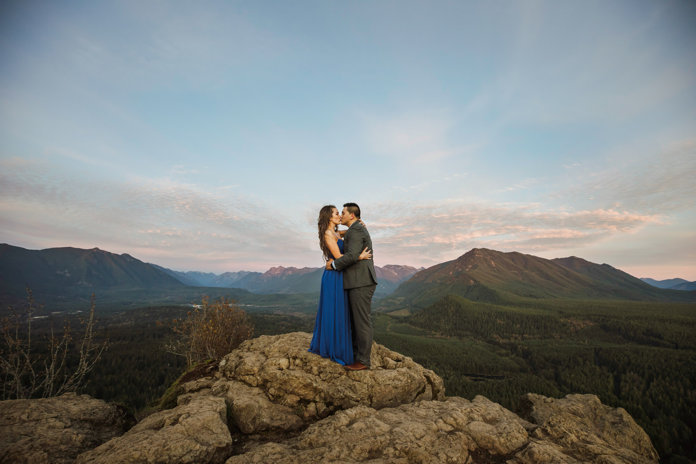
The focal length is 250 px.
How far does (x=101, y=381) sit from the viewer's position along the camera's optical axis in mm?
34406

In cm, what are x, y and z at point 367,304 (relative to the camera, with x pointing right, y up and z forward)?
(50, -186, 647)

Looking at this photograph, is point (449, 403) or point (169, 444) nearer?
point (169, 444)

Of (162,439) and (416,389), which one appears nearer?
(162,439)

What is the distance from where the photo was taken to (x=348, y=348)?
6660 mm

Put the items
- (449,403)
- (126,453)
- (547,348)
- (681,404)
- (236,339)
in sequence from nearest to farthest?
(126,453)
(449,403)
(236,339)
(681,404)
(547,348)

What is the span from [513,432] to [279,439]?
419 cm

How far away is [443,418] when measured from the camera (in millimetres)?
4684

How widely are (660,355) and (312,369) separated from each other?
96.3m

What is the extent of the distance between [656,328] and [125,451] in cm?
12826

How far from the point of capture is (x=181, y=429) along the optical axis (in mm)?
3744

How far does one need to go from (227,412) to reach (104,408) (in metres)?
2.54

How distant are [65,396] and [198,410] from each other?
386cm

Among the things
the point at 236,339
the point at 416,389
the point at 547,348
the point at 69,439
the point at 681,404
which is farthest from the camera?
the point at 547,348

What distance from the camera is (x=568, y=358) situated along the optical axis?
2586 inches

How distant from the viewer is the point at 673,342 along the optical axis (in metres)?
71.4

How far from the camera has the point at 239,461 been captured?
3.41 meters

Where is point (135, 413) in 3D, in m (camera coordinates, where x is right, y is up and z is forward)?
(-5.05, -4.31, 6.00)

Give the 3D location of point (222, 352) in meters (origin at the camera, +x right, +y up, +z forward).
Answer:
(-5.13, -4.92, 10.28)

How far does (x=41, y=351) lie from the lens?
4588 cm

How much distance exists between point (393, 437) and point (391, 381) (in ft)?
8.23

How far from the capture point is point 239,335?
445 inches

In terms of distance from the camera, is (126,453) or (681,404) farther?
(681,404)
